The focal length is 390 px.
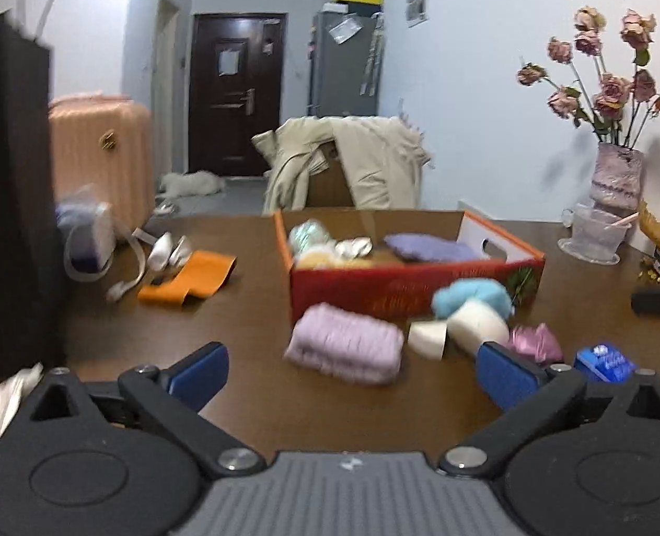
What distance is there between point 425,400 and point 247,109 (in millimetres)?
4716

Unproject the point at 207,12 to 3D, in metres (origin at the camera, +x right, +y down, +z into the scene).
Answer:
(-1.537, -3.053, 3.812)

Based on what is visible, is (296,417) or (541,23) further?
(541,23)

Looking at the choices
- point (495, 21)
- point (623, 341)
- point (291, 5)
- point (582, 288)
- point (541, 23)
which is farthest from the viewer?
point (291, 5)

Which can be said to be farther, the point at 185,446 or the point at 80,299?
the point at 80,299

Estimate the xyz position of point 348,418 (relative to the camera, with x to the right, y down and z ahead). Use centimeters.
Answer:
(1.4, 12.1, 29.7)

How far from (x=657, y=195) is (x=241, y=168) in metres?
4.535

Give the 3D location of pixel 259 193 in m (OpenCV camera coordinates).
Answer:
(-0.750, -0.791, 4.059)

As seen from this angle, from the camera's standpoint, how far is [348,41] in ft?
9.056

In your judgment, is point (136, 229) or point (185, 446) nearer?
point (185, 446)

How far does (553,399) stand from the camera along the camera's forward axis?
2.95 inches

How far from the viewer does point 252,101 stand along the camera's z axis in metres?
4.398

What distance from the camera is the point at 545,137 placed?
1.101 meters

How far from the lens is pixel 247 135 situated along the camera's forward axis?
14.898ft

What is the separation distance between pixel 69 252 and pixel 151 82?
329.1 centimetres

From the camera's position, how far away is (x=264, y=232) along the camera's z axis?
2.293ft

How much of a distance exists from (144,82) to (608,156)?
3267mm

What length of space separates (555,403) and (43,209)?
46.5 centimetres

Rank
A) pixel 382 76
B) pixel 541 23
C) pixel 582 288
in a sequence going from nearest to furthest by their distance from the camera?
pixel 582 288 → pixel 541 23 → pixel 382 76

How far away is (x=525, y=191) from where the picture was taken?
124.1 cm

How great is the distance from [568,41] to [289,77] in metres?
4.001

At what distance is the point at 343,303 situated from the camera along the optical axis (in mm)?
411

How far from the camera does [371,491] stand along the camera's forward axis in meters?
0.053
